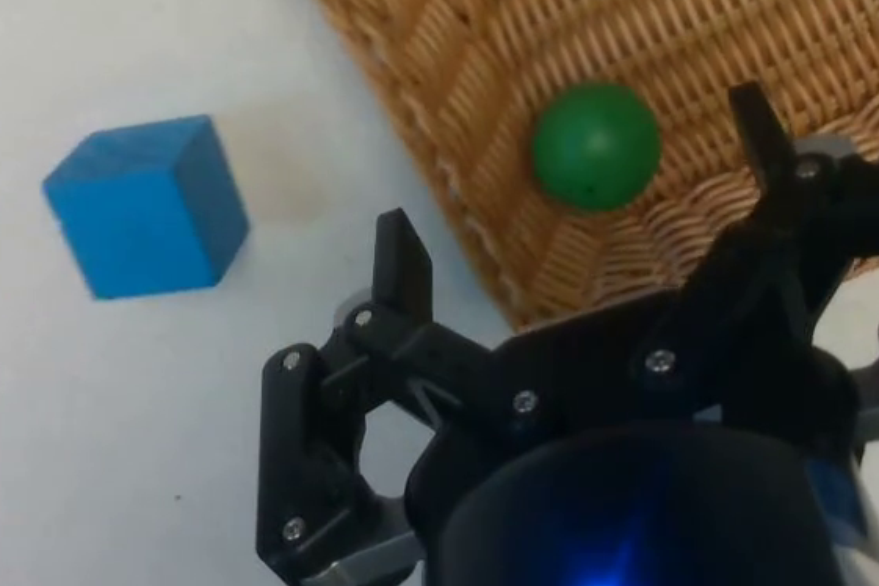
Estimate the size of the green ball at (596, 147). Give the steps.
Real size: about 4.4 cm
Opposite edges: (596, 83), (596, 210)
Size in the image = 210 - 83 = 127 px
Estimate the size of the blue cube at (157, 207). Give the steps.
Real size: about 6.6 cm
Opposite edges: (62, 223), (238, 195)
Size in the image = sqrt((238 - 62)^2 + (223 - 195)^2) = 178 px
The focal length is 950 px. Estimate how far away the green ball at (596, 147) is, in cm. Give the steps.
Distance = focal length * real size / size in the image = 950 * 4.4 / 127 = 32.9 cm
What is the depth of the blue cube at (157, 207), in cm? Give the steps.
Distance = focal length * real size / size in the image = 950 * 6.6 / 178 = 35.2 cm
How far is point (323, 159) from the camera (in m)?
0.377
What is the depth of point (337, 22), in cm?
28.7
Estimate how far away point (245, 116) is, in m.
0.370
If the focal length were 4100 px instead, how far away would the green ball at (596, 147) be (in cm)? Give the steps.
Distance = focal length * real size / size in the image = 4100 * 4.4 / 127 = 142.0 cm
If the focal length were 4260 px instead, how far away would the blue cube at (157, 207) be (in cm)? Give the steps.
Distance = focal length * real size / size in the image = 4260 * 6.6 / 178 = 158.0 cm
